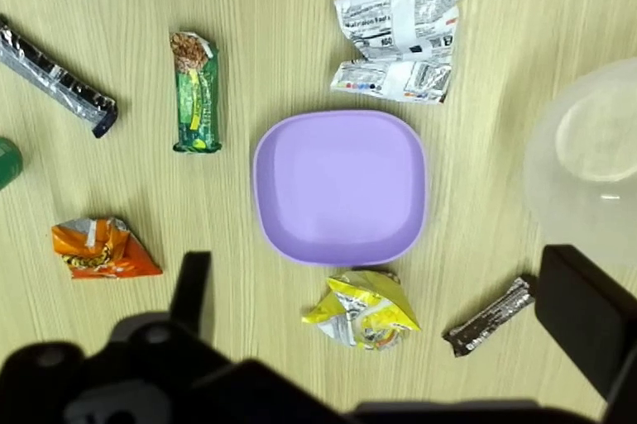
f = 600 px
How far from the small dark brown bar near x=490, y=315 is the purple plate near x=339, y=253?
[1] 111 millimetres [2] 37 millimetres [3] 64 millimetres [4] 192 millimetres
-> 4
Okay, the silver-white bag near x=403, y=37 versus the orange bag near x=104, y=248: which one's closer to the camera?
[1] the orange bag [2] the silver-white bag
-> 2
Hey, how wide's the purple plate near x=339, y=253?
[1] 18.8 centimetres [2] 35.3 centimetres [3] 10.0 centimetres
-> 1
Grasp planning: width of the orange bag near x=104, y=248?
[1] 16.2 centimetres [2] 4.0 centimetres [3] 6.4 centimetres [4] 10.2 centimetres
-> 4
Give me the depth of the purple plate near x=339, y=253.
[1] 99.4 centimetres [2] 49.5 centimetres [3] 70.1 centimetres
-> 3
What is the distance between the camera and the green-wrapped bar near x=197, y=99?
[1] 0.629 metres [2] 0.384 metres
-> 1
